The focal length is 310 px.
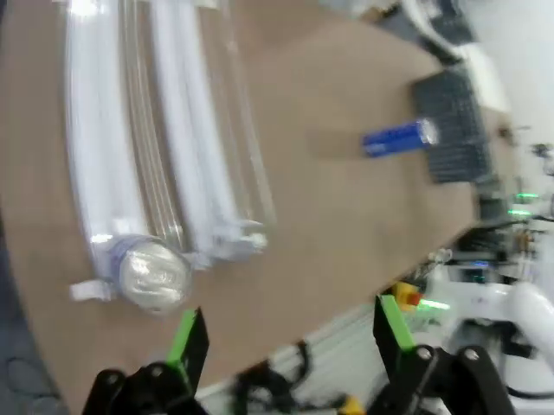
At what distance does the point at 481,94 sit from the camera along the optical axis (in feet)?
6.14

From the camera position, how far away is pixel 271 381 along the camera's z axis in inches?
21.23

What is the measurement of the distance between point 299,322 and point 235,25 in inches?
18.43

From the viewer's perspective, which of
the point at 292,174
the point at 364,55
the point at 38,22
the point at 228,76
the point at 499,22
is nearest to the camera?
the point at 38,22

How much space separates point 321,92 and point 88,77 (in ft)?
1.25

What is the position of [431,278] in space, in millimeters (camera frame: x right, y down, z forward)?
(495, 214, 917)

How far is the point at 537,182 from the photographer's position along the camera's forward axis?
280.5 centimetres

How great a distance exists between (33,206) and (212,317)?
250 mm

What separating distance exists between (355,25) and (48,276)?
2.465ft

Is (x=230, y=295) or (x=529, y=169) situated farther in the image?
(x=529, y=169)

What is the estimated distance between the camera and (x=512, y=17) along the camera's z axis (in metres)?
2.40

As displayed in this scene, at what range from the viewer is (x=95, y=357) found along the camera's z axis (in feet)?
0.93

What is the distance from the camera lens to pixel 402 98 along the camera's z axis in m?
0.71

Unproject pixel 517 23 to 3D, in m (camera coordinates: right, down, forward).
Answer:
(2.800, -2.212, 2.395)

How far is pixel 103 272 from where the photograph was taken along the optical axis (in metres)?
0.29

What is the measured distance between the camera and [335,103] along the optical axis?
54.7 centimetres

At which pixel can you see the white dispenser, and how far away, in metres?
(103, 156), 0.302 metres

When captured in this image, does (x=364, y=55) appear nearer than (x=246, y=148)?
No

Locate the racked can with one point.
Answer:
[154, 272]
